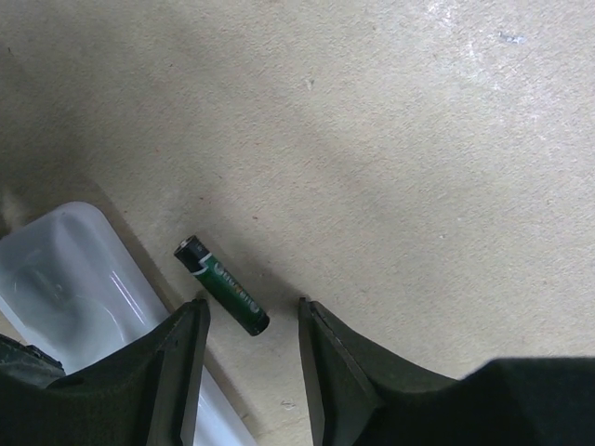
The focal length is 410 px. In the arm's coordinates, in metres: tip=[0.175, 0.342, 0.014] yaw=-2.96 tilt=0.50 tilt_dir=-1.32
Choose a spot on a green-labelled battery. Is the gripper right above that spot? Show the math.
Green-labelled battery: pixel (204, 267)
Going straight down, the gripper lands at: (252, 299)
Error right in the picture ≈ -0.016 m
Error up in the picture ≈ 0.014 m
Picture right, in the arm's axes = (cos(yaw), sin(yaw)) = (cos(-2.96), sin(-2.96)) = (-0.984, -0.181)
Picture up, in the arm's axes = (-sin(yaw), cos(yaw)) = (0.181, -0.984)
Move = error right * picture right + error up * picture up = -0.016 * (-0.984, -0.181) + 0.014 * (0.181, -0.984) = (0.018, -0.011) m
Goal = tip + move = (0.175, 0.342) + (0.018, -0.011) = (0.193, 0.331) m
Distance to move = sqrt(0.018^2 + (-0.011)^2) = 0.021 m
Lined up (within 0.02 m)? 0.021 >= 0.02, so no
